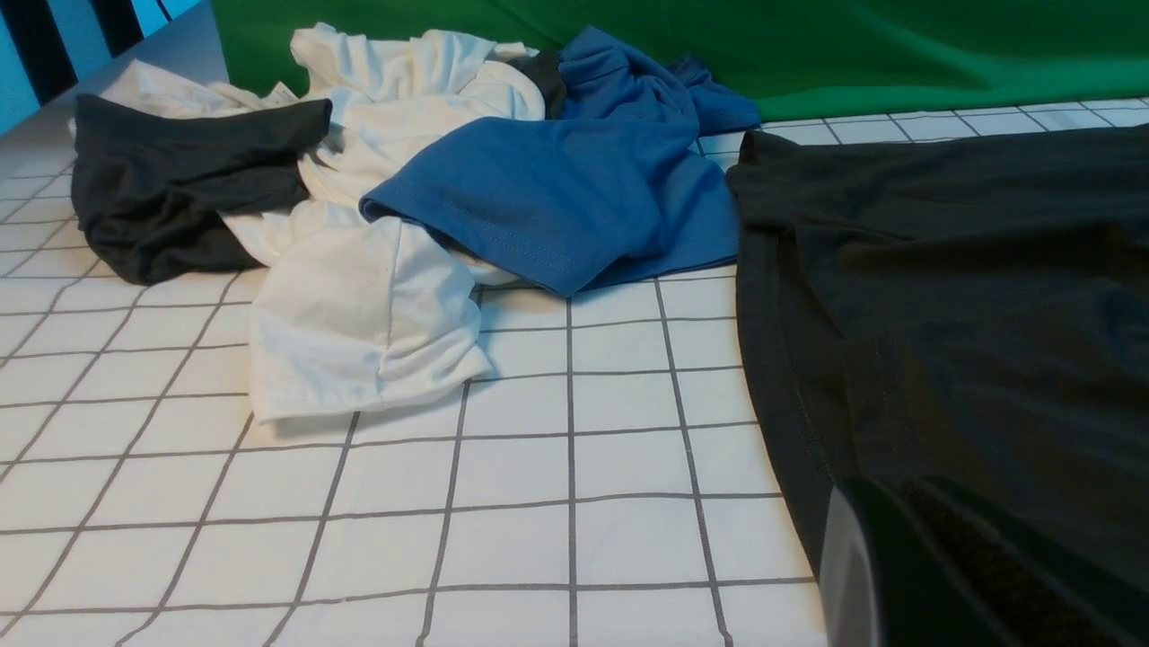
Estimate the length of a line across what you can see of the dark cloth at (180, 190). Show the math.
Physical span ≈ 14.1 cm
Endpoints: (72, 189), (307, 193)
Span in pixels = √((307 − 72)² + (193 − 189)²) = 235 px
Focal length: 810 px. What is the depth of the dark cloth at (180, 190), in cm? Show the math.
Depth = focal length × physical span / span in pixels = 810 × 14.1 / 235 = 48.6 cm
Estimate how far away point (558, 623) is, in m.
0.276
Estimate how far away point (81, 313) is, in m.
0.459
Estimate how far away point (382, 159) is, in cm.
47.5
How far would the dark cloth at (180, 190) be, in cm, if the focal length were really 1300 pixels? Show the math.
Depth = focal length × physical span / span in pixels = 1300 × 14.1 / 235 = 78.0 cm
